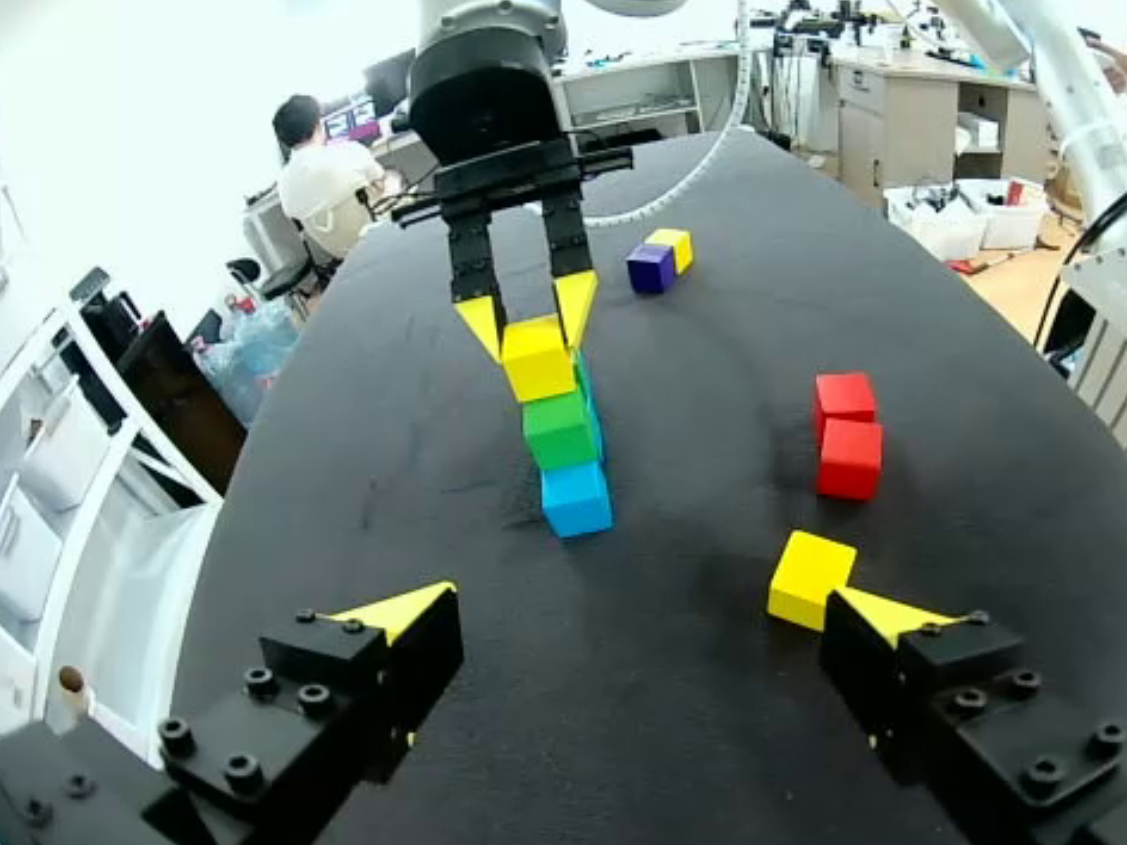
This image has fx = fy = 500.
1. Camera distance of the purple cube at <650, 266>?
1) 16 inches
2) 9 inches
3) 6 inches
1)
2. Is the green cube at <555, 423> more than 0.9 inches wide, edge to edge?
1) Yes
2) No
1)
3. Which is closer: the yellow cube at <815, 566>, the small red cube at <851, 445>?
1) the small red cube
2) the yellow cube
2)
